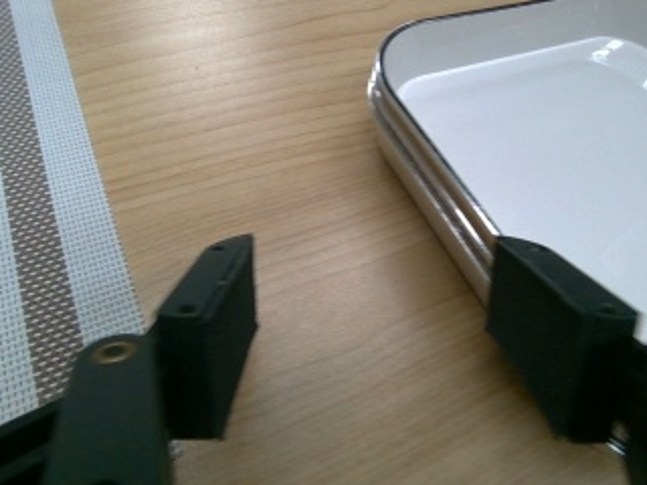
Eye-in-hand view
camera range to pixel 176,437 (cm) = 7.3
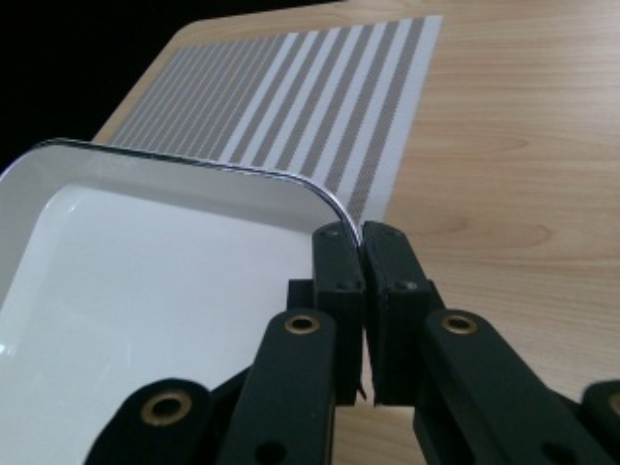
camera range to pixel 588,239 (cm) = 20.7
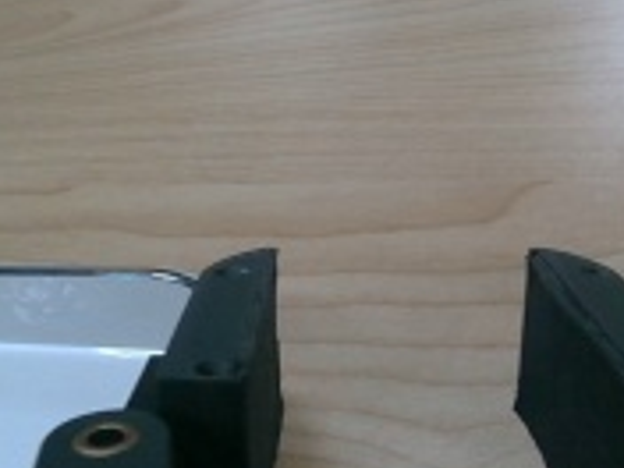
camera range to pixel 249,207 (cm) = 20.6
